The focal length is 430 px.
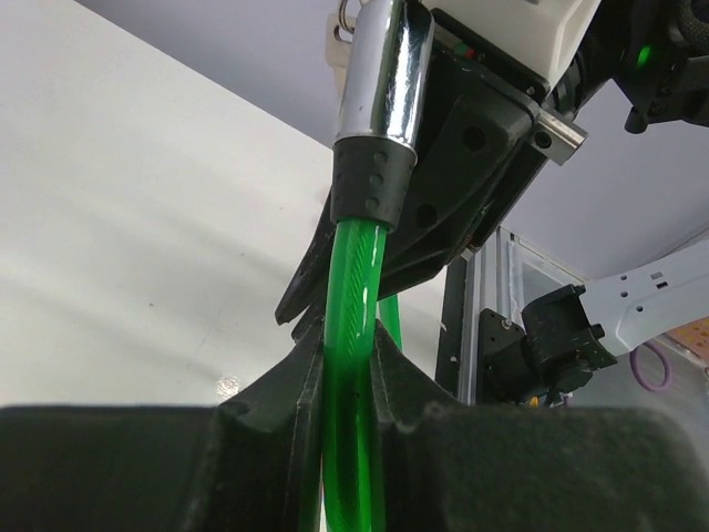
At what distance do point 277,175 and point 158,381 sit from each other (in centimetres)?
31.0

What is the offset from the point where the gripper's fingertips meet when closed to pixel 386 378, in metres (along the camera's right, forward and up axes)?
(0.010, -0.058, -0.004)

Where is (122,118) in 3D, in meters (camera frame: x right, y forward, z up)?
(-0.273, 0.494, 0.179)

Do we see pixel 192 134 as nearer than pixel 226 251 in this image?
No

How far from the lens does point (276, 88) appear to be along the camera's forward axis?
66.4 centimetres

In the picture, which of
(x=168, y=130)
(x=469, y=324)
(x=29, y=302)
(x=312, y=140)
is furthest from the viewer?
(x=312, y=140)

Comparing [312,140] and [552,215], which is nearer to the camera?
[312,140]

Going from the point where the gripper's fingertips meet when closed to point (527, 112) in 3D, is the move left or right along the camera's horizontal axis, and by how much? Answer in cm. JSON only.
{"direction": "right", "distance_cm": 5.5}

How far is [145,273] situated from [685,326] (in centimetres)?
86.6

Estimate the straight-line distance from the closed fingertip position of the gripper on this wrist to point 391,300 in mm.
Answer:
69

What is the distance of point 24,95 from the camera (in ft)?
1.47

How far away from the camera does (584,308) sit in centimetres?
41.2

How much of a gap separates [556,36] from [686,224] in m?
0.72

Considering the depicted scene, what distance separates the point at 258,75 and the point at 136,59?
0.556 ft

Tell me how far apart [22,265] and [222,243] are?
17.2cm

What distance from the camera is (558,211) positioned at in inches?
27.96

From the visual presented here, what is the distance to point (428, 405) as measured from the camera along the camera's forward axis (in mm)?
77

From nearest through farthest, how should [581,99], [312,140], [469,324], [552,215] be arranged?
[581,99]
[469,324]
[312,140]
[552,215]

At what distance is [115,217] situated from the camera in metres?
0.41

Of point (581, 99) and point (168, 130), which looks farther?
point (168, 130)

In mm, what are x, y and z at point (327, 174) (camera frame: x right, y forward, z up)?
(-43, 613, 139)

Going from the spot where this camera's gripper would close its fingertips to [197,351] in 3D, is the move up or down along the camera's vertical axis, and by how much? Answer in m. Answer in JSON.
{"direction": "down", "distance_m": 0.051}

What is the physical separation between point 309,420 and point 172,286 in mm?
366

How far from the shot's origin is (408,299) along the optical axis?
54.1cm

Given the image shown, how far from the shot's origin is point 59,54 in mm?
505

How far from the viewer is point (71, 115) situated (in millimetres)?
462

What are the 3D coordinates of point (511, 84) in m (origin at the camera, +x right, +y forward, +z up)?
(0.047, 0.131, 0.058)
